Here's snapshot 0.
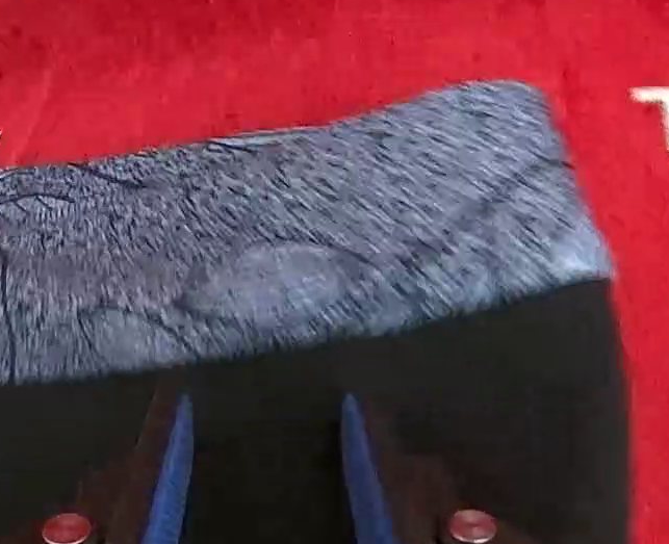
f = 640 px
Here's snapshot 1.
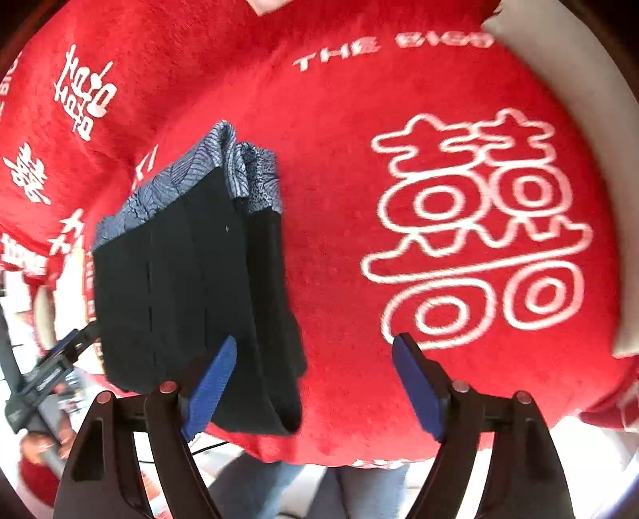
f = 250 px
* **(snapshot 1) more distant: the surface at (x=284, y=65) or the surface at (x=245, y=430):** surface at (x=284, y=65)
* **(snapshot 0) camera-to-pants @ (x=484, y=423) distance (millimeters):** 156
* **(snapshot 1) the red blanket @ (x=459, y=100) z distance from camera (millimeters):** 126
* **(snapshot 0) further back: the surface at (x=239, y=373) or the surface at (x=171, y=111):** surface at (x=171, y=111)
